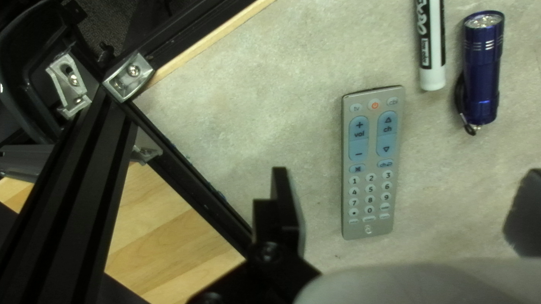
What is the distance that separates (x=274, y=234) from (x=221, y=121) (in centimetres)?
21.3

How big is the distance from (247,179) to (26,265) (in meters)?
0.230

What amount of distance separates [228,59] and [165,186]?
5.11 inches

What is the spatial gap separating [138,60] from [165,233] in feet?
0.586

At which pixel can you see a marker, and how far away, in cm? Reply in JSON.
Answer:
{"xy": [430, 31], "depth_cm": 29.2}

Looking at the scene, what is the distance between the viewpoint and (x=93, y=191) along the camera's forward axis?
0.660ft

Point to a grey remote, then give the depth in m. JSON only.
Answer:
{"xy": [371, 162], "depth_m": 0.343}

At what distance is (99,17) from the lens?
1092 mm

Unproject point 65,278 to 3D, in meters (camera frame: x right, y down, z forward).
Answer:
(-0.084, 0.052, 0.155)

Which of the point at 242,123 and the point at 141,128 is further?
the point at 242,123

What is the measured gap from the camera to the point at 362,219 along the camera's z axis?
1.231 ft

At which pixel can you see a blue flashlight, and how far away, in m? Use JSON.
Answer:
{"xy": [481, 72], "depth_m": 0.314}

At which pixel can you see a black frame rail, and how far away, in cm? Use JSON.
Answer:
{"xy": [40, 229], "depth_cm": 15.9}

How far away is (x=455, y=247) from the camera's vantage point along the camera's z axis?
0.467 m

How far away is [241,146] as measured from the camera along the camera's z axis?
0.339 meters

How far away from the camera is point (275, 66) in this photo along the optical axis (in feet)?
0.998

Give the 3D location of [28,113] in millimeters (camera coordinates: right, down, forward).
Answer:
(-166, -27, 263)

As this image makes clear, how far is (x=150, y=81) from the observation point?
0.293 m

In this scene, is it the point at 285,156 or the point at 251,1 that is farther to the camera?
the point at 285,156

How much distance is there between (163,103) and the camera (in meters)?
0.305

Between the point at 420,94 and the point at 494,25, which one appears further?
the point at 420,94
